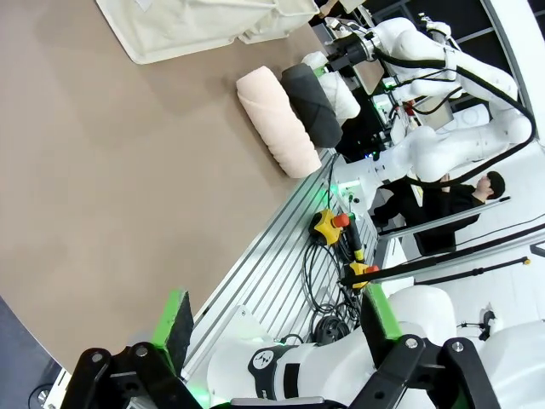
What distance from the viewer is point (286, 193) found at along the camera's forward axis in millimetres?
580

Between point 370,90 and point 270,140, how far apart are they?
1645 mm

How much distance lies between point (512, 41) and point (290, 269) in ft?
13.750

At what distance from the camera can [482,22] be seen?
2852 mm

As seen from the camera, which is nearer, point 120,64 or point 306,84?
point 120,64

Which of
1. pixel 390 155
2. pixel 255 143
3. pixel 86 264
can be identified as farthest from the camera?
pixel 390 155

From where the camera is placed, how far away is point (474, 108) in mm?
3480

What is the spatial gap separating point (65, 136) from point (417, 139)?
3.118ft

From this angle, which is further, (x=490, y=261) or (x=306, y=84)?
(x=490, y=261)

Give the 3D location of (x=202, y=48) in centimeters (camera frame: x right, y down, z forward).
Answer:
(-12.3, -28.5, 48.8)

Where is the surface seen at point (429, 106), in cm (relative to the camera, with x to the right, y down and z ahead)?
(141.4, -92.4, 242.1)

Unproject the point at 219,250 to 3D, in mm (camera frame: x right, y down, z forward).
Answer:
(-72, 56, 415)

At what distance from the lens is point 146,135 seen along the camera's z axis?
36.8 cm

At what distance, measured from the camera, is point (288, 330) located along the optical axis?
68.9 centimetres

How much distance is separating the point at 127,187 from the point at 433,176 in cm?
88.2

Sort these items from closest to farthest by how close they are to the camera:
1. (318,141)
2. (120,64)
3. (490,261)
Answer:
(120,64) → (318,141) → (490,261)

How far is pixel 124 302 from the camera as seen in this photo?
0.952ft

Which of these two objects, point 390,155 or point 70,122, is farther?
point 390,155

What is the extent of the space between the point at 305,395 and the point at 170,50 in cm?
54.0

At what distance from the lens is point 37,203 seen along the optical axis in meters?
0.242

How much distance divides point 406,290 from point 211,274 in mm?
260

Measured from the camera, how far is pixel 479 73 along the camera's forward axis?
0.640 meters

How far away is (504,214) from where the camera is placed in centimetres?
275.2
